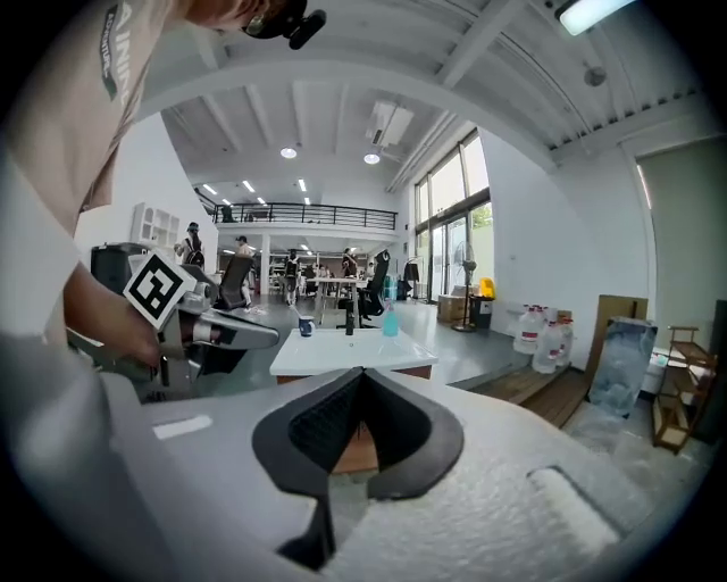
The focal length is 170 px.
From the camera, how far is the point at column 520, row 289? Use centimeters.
208.2 cm

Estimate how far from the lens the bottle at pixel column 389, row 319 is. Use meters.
0.881 m

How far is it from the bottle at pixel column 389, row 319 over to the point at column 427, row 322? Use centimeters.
243.6 cm

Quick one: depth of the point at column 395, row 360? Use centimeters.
59.4 cm

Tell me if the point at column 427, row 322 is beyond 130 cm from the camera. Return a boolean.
true

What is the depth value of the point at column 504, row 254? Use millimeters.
2362 mm

